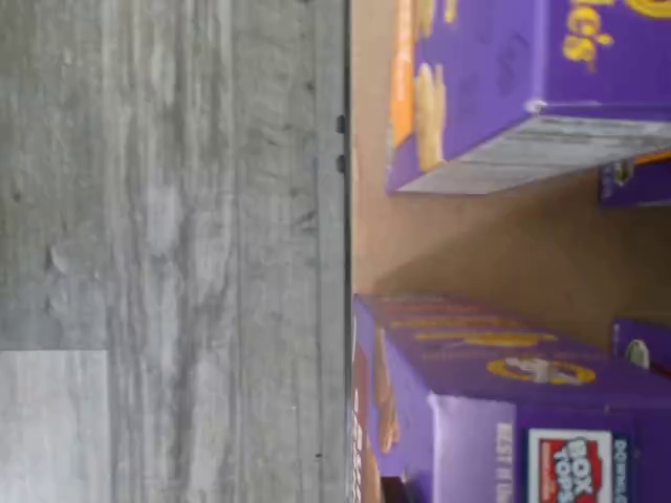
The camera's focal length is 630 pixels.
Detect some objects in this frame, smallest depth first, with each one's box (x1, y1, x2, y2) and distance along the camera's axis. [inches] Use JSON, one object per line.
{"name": "purple snack box", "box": [387, 0, 671, 194], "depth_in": 5.4}
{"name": "purple snack box", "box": [600, 151, 671, 206], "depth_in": 10.7}
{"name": "purple snack box", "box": [612, 319, 671, 378], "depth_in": 11.2}

